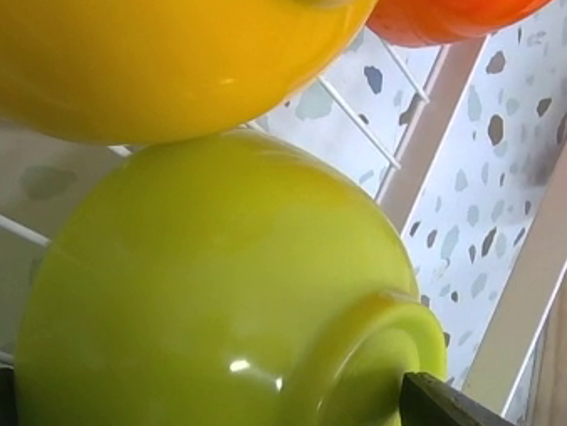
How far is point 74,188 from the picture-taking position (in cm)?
19.1

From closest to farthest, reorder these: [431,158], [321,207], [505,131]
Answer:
[321,207]
[431,158]
[505,131]

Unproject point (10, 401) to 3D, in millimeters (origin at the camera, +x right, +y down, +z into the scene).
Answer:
(-58, 40, 133)

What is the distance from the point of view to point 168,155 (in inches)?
5.52

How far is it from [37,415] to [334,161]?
0.594ft

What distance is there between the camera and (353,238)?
13.7 centimetres

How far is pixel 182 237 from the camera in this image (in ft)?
0.405

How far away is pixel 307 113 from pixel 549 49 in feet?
0.727

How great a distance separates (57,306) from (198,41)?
0.059m

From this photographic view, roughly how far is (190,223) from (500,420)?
6.5 centimetres

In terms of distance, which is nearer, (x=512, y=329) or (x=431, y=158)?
(x=512, y=329)

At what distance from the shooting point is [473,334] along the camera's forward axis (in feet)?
1.404

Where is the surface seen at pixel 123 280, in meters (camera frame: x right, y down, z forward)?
(-0.030, 0.013, 0.121)

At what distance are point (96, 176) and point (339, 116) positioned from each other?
117 millimetres

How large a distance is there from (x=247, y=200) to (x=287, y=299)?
2.2 cm

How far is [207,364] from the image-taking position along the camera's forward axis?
11.5cm

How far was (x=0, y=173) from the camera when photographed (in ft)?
0.569

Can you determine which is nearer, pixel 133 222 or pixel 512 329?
pixel 133 222

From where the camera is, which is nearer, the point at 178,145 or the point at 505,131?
the point at 178,145

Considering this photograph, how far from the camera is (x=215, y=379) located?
115mm

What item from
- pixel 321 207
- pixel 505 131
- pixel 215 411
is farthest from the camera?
pixel 505 131

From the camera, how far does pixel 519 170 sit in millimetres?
421

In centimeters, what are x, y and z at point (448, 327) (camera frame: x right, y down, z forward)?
(10.0, 7.0, 39.8)
